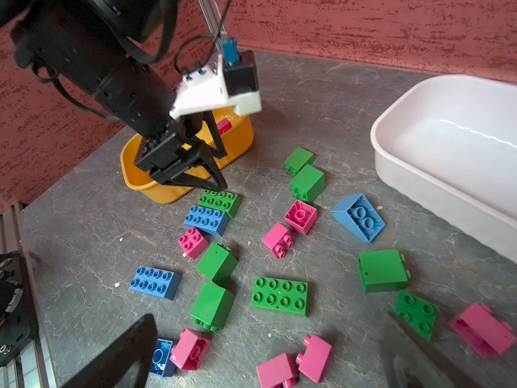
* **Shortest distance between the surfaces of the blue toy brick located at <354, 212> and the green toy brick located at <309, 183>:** 3.7 centimeters
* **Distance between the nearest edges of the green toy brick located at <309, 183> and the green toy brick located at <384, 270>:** 10.0 centimeters
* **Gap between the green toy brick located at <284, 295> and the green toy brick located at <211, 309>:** 2.9 centimeters
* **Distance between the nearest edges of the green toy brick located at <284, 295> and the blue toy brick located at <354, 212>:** 8.3 centimeters
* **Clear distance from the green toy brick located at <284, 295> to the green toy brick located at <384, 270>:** 5.6 centimeters
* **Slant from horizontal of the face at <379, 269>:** 1°
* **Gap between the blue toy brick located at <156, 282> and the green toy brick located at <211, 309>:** 5.7 centimeters
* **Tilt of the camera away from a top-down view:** 40°
